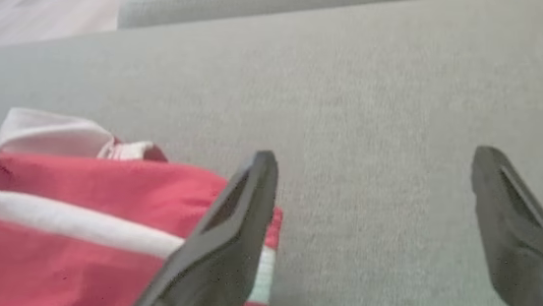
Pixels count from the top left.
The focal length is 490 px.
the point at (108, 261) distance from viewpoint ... 19.7 cm
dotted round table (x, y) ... not in view
